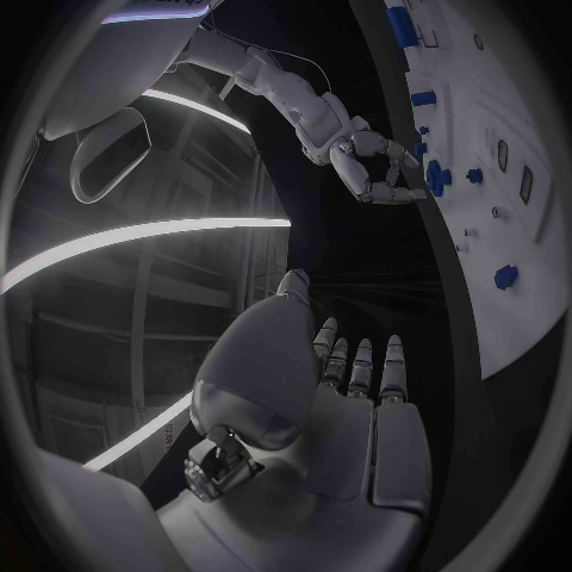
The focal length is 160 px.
What is the distance between the camera and the surface at (185, 308) (meters)? Reply in plain English.
=> It's 2.05 meters away.
At what distance from the camera does the surface at (192, 148) appear (meters)? Reply in plain English.
=> About 2.12 meters.
At what distance from the camera does the surface at (160, 257) appear (meters)? Reply in plain English.
=> It's roughly 1.74 meters from the lens.
From where this photo was taken, how far away is the surface at (190, 223) (meters)? Reply in plain English.
=> It's about 1.31 meters away.
Say the depth of the surface at (420, 312). Give it in meters. Reply in plain English.
=> About 0.65 meters from the camera.
Using depth, how far is the surface at (190, 223) from the surface at (192, 148) (meters)? Reply in plain English.
=> ~1.80 meters
For my depth test, please say which of the surface at (144, 346) and the surface at (435, 305) is the farther object. Reply in plain English.
=> The surface at (144, 346) sits farther back.
